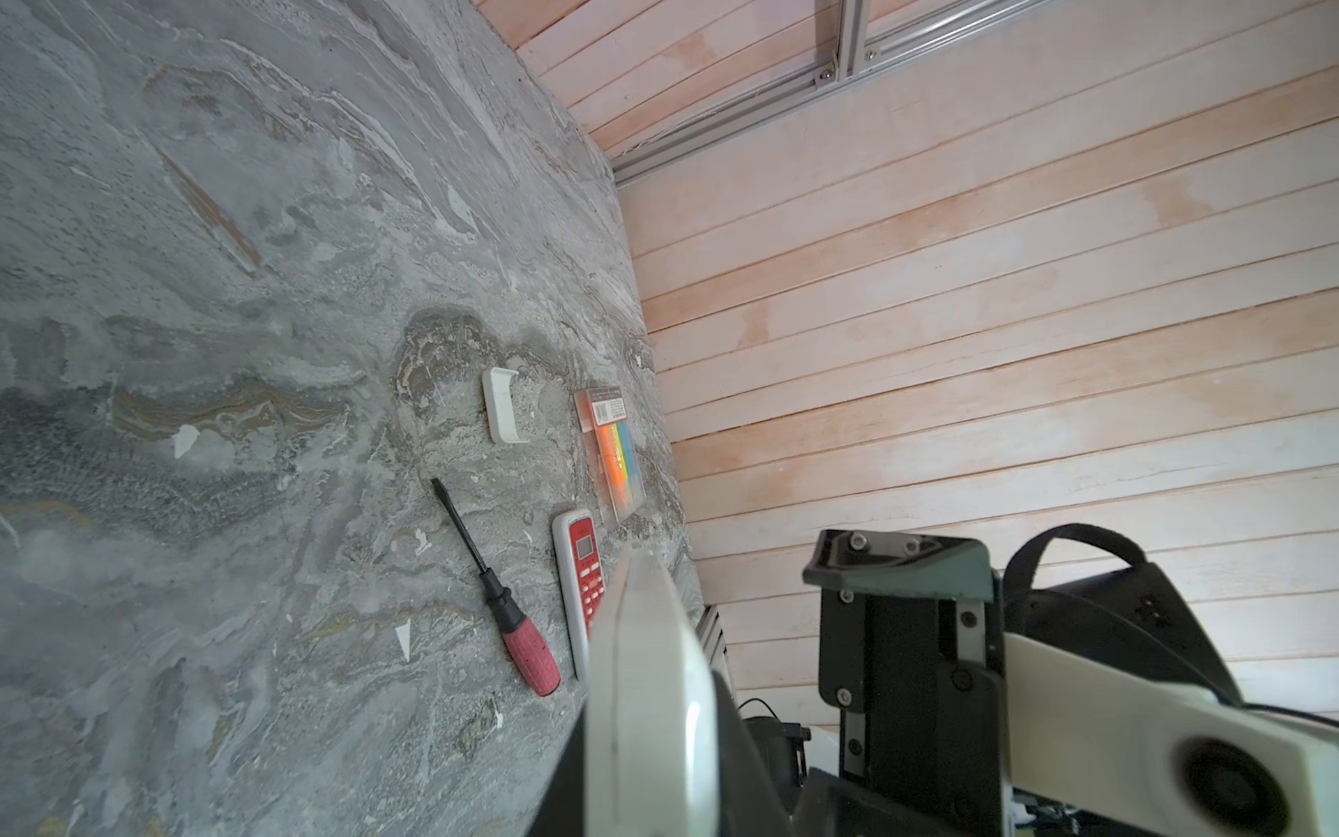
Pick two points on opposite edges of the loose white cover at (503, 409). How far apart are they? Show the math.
True size ≈ 5.6 cm
Edge pixels: (497, 367), (509, 443)
Size in the image = √((509 − 497)² + (443 − 367)²) = 77 px
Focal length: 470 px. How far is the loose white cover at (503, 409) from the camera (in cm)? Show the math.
Distance from the camera = focal length × true size ÷ size in the image = 470 × 5.6 ÷ 77 = 34.2 cm
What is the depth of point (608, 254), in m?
0.661
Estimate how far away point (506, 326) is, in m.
0.396
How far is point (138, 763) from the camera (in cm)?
15.3
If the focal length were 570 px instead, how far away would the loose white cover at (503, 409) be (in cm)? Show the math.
Distance from the camera = focal length × true size ÷ size in the image = 570 × 5.6 ÷ 77 = 41.5 cm
